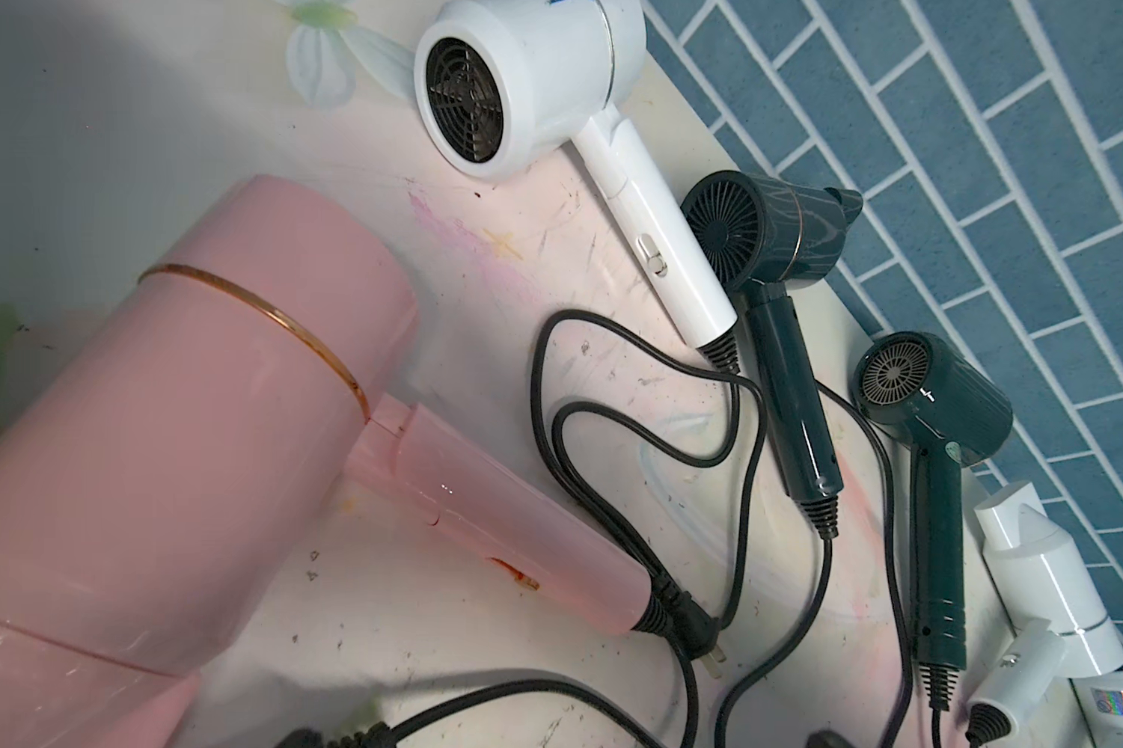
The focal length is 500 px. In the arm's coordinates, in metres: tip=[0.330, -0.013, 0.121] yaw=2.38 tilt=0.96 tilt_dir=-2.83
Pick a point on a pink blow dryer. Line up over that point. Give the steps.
Pink blow dryer: at (177, 447)
Spot straight below the gripper: (395, 688)
Error right in the picture ≈ -0.072 m
Error up in the picture ≈ 0.055 m
Picture right, in the arm's axes = (cos(yaw), sin(yaw)) = (cos(2.38), sin(2.38)) = (-0.724, 0.690)
Picture up, in the arm's axes = (-sin(yaw), cos(yaw)) = (-0.690, -0.724)
Move = error right × picture right + error up × picture up = -0.072 × (-0.724, 0.690) + 0.055 × (-0.690, -0.724) = (0.014, -0.089) m
New position = tip + move = (0.330, -0.013) + (0.014, -0.089) = (0.344, -0.102) m
Distance to move = √(0.014² + (-0.089)²) = 0.090 m
Lined up already (within 0.02 m)? 0.090 ≥ 0.02, so no
